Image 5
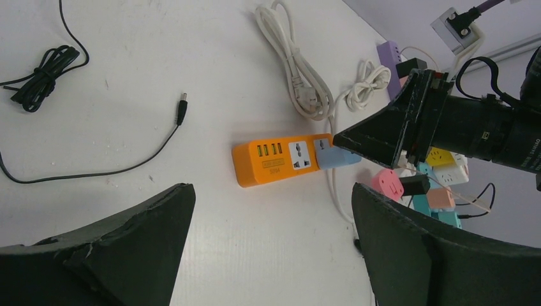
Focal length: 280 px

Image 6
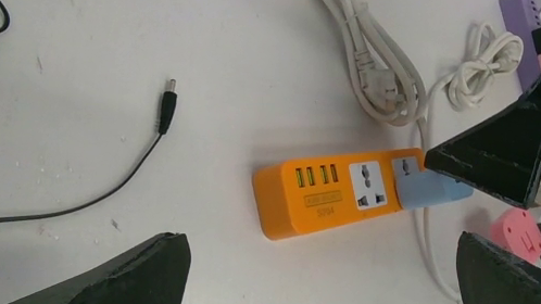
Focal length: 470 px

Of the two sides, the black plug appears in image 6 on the left.
